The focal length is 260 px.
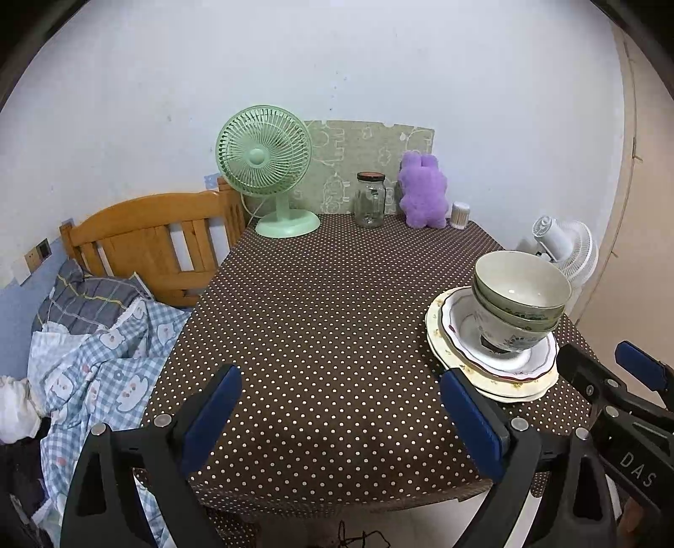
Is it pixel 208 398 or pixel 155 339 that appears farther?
pixel 155 339

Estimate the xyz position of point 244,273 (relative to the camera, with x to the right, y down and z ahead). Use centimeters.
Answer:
(-18.6, -3.9, 47.9)

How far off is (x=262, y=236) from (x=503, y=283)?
1.768 ft

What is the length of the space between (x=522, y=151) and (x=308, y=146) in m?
0.726

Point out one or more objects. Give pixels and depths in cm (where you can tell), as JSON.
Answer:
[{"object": "brown dotted table", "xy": [316, 316], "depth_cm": 38.0}, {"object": "purple plush toy", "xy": [422, 196], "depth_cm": 62.4}, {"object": "glass jar", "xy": [370, 200]}, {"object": "small white container", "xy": [460, 215], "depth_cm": 65.8}, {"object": "green desk fan", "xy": [270, 177], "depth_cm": 48.7}]

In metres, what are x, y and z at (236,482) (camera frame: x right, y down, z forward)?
(-0.098, 0.179, 0.182)

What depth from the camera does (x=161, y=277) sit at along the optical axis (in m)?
0.814

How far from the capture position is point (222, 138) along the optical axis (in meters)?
0.438

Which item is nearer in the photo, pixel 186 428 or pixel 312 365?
pixel 186 428

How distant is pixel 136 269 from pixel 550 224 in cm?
148.3

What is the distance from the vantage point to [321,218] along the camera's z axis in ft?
2.329

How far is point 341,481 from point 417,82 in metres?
0.853

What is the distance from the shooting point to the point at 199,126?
554 mm

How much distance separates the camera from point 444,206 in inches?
25.12

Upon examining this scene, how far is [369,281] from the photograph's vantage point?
45.5cm

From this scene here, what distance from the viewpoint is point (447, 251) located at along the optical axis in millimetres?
566

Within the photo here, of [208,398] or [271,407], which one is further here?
[271,407]

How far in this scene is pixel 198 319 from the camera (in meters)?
0.367
